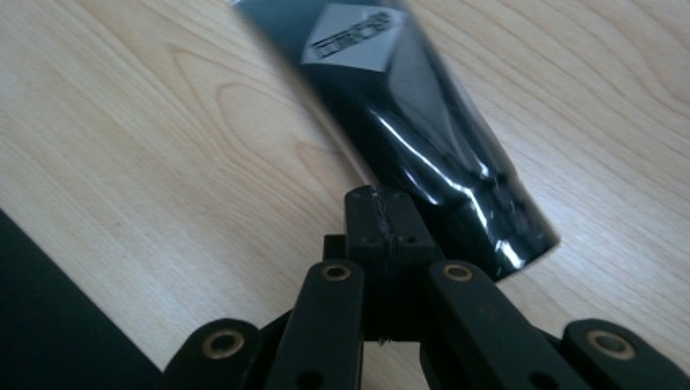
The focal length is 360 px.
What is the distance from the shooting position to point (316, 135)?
0.459 ft

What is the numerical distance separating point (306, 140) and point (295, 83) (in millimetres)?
24

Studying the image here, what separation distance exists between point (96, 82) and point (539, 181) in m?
0.187

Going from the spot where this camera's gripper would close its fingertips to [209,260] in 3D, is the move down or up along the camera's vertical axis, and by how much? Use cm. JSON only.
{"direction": "down", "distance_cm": 1.9}

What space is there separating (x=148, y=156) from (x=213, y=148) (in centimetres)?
2.9

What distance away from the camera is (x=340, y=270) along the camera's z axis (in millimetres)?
73

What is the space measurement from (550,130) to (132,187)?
6.54 inches

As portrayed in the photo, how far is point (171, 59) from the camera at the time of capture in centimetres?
15.1

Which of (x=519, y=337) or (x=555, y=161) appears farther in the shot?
(x=555, y=161)

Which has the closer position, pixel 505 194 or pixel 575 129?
pixel 505 194

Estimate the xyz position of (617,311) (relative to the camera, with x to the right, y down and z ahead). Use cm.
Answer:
(9.4, 4.0, 12.1)

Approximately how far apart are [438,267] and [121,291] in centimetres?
13.1

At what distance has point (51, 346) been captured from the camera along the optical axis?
14.1cm

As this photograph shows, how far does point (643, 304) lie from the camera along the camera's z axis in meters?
0.121

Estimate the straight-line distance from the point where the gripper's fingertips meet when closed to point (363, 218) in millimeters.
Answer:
26

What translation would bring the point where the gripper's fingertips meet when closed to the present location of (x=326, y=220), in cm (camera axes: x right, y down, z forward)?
(-1.6, 0.3, 2.3)

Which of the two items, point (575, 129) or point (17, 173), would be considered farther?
point (17, 173)

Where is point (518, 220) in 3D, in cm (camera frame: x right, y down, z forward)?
(4.5, 0.7, 9.2)

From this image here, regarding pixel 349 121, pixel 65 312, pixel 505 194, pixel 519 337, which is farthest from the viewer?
pixel 65 312

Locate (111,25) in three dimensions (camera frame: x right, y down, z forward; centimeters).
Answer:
(-10.4, -7.6, 15.6)

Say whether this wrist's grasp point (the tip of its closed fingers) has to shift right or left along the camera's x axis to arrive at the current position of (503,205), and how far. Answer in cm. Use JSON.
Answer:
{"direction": "right", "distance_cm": 3.3}

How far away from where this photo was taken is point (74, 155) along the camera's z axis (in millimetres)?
151

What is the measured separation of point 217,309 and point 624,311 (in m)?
0.146

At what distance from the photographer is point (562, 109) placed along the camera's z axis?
5.15 inches

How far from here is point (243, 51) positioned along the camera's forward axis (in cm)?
14.8

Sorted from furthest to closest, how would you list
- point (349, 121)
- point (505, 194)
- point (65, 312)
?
point (65, 312), point (349, 121), point (505, 194)

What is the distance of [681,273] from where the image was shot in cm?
12.1
